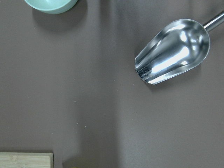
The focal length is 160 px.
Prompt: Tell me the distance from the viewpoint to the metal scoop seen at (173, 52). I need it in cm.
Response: 32.7 centimeters from the camera.

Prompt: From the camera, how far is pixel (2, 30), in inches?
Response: The depth is 15.6 inches.

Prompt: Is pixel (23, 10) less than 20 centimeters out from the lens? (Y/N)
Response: N

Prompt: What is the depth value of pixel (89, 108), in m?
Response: 0.367 meters or so.

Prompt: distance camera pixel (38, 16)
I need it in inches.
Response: Maybe 15.3 inches.

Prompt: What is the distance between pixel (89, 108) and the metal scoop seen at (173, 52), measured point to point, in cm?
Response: Roughly 21.6 centimeters.

